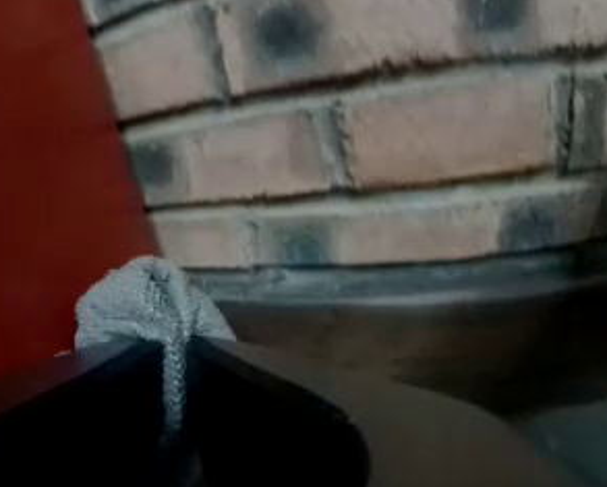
front-most of the bunched grey cloth at pixel [152, 307], pixel [417, 141]	the bunched grey cloth at pixel [152, 307]
sensor-to-pixel [79, 50] distance	12 cm
estimated depth of pixel [73, 88]	12 cm
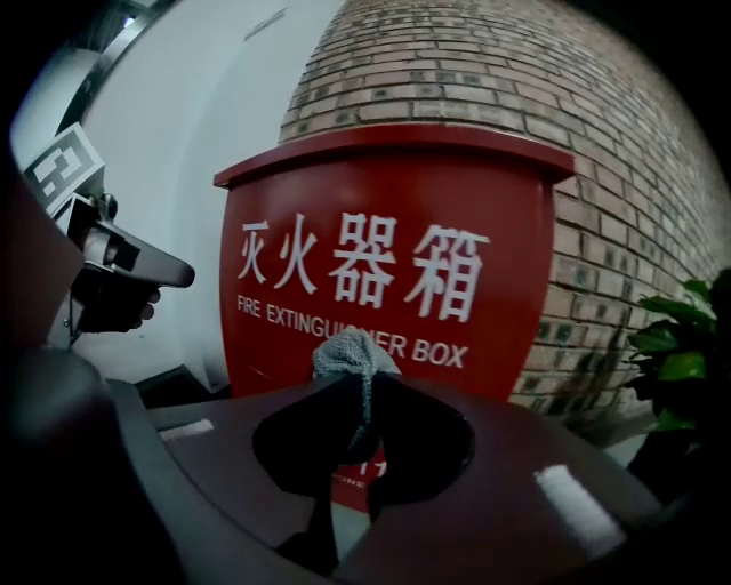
sensor-to-pixel [509, 294] distance	10 cm
estimated depth of pixel [403, 303]	12 cm
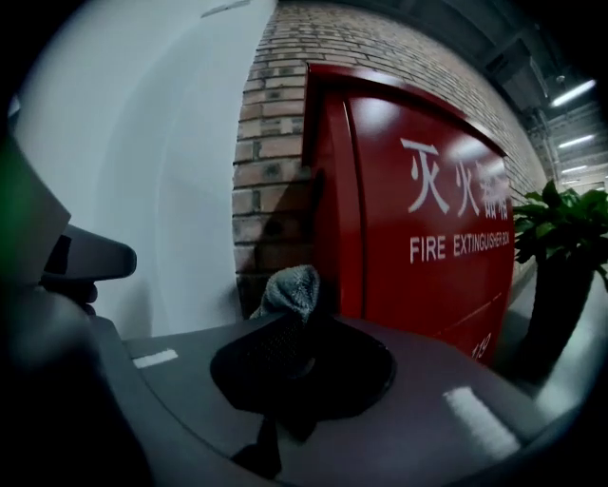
sensor-to-brown brick wall at pixel [275, 143] distance	28 cm
estimated depth of pixel [301, 312]	10 cm
